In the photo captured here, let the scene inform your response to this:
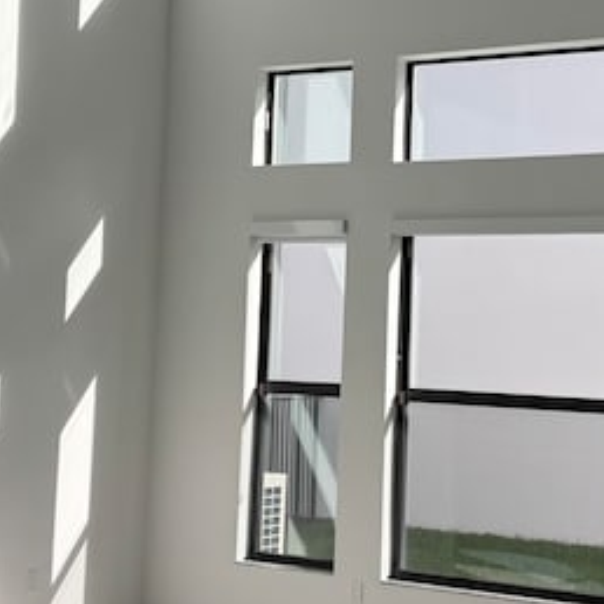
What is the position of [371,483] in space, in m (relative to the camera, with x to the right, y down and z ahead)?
(0.33, 0.87, 7.35)

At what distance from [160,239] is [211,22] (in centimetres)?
118

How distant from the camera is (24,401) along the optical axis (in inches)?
284

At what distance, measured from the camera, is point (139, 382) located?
26.2 feet

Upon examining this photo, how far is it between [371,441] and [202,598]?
4.23 feet

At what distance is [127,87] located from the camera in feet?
25.7

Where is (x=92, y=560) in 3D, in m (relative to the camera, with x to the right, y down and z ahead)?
(-1.05, 1.30, 7.71)

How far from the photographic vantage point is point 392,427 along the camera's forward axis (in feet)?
24.2

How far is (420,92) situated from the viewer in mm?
7398

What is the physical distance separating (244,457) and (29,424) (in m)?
1.16

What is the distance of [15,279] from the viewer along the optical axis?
280 inches

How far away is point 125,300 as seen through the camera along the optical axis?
7.85 m

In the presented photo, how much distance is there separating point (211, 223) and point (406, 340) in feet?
4.09

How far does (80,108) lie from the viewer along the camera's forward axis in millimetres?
7521

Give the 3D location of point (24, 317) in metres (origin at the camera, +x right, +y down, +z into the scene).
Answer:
(-1.31, 0.07, 7.19)

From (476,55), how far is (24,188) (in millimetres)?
2240

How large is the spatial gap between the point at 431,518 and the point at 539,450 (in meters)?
0.65

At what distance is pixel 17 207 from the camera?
7.13m
